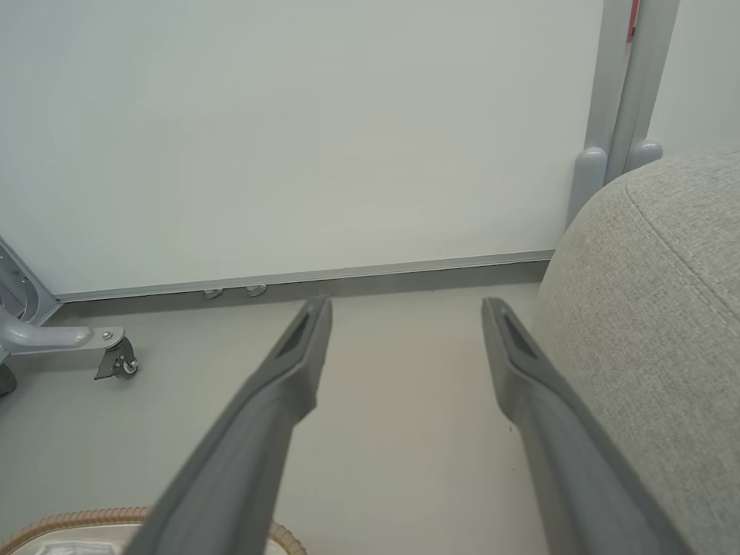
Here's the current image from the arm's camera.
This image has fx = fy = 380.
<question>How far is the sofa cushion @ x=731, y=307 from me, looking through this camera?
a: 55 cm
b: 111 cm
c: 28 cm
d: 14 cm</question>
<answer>d</answer>
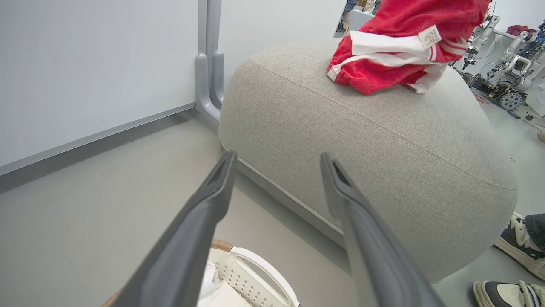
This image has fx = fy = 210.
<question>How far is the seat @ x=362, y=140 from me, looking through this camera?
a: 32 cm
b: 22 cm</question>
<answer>a</answer>
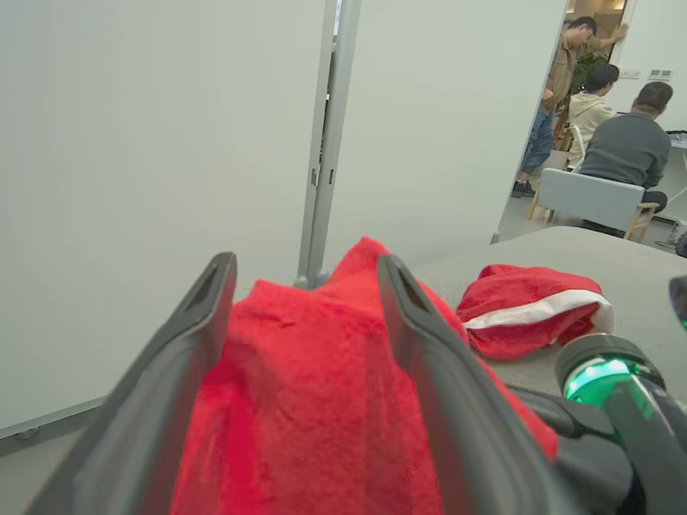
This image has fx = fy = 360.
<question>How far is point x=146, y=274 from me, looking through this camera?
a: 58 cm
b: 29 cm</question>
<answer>a</answer>
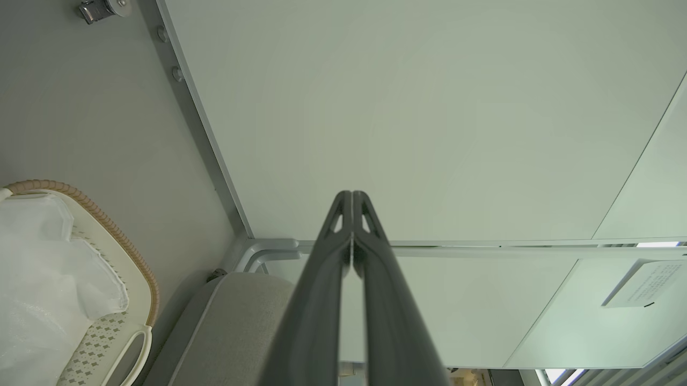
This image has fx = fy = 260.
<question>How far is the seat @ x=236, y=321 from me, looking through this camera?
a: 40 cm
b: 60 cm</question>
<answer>b</answer>
